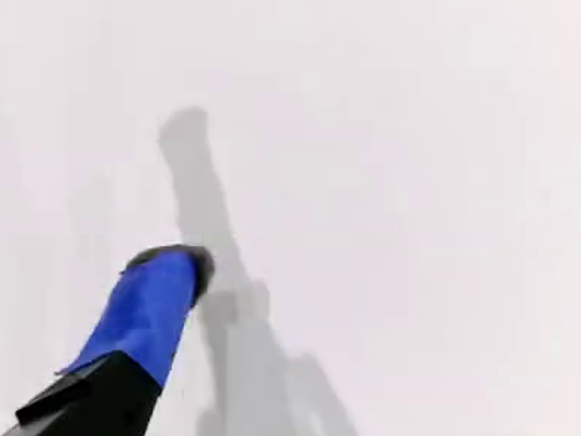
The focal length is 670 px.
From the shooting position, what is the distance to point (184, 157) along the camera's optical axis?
13.8 centimetres

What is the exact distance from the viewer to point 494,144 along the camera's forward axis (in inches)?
4.12

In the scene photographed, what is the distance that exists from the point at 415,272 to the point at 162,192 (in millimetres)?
58

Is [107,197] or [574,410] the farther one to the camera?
[107,197]

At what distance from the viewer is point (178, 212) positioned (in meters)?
0.14

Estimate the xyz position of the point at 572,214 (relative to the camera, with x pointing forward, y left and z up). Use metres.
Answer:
(0.099, -0.040, 0.001)

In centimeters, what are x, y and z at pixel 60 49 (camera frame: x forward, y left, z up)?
(16.1, 5.7, 4.2)

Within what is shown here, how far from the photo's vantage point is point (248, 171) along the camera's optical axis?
130 mm

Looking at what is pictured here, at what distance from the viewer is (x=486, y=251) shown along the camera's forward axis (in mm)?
105

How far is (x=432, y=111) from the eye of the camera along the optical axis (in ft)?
0.36

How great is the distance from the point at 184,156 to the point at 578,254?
7.6 centimetres

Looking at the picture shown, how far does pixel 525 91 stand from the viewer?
0.10m

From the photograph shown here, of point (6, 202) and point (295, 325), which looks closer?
point (295, 325)

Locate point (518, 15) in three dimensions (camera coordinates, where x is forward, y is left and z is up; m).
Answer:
(0.103, -0.034, 0.031)

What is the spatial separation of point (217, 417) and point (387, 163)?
0.06m

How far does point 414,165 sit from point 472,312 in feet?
0.08

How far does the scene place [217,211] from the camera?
0.13 metres

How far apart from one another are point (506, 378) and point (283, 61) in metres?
0.07

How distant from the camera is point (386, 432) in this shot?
115 mm
